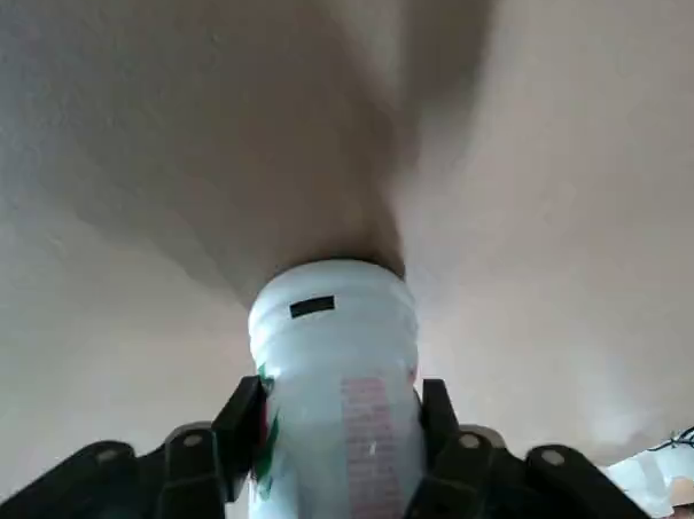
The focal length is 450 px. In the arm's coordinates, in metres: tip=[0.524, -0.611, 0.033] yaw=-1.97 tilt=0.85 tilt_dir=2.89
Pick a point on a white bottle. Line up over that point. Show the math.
White bottle: at (333, 323)
Going straight down, the gripper lands at: (333, 302)
Error right in the picture ≈ 0.000 m
Error up in the picture ≈ 0.031 m (measured in the arm's xy plane; from this camera angle, the point appears below the landing spot)
Picture right, in the arm's axes = (cos(yaw), sin(yaw)) = (cos(-1.97), sin(-1.97)) = (-0.389, -0.921)
Picture up, in the arm's axes = (-sin(yaw), cos(yaw)) = (0.921, -0.389)
Move = error right × picture right + error up × picture up = 0.000 × (-0.389, -0.921) + 0.031 × (0.921, -0.389) = (0.029, -0.012) m
New position = tip + move = (0.524, -0.611) + (0.029, -0.012) = (0.553, -0.623) m
Length of the move = √(0.029² + (-0.012)²) = 0.031 m
Lined up before the move (within 0.02 m)? 0.031 ≥ 0.02, so no
